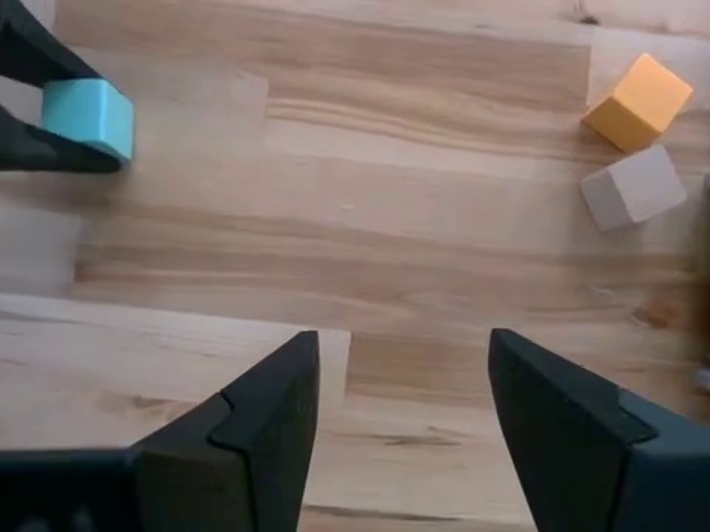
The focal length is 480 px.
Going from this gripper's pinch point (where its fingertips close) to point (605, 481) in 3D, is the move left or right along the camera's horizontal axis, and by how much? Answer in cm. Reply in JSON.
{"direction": "right", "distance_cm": 2.1}

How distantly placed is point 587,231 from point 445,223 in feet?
0.248

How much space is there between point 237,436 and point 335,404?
0.189 meters

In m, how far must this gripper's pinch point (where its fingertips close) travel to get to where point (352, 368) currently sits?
0.141

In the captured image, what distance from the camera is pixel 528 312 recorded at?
247 mm

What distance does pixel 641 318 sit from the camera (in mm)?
247

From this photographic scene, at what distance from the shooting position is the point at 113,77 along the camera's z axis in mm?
256

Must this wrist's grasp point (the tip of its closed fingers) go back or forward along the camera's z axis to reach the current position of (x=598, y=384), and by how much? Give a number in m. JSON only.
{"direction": "back", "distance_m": 0.033}

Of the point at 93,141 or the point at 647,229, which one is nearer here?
the point at 93,141

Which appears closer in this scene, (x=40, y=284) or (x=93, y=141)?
(x=93, y=141)

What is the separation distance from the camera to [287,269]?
249 millimetres

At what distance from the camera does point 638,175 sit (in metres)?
0.224

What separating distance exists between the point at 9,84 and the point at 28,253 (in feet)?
0.299

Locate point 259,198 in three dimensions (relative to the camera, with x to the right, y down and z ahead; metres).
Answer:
(-0.050, -0.035, 0.251)

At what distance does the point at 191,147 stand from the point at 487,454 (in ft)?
0.725

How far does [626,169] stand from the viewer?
0.736 ft

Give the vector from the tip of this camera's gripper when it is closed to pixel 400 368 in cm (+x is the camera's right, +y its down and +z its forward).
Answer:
(1.1, 3.4, 13.6)

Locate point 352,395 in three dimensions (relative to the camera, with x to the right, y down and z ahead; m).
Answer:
(-0.001, 0.066, 0.244)

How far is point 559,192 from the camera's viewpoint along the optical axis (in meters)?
0.252

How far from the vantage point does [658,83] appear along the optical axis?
0.744ft

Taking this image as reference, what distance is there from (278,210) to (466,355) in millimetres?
123

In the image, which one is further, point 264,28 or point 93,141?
point 264,28

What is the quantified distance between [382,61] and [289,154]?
0.234ft

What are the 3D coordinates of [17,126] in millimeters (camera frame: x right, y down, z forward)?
(-138, -57, 196)

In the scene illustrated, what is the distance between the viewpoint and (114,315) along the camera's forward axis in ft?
0.809
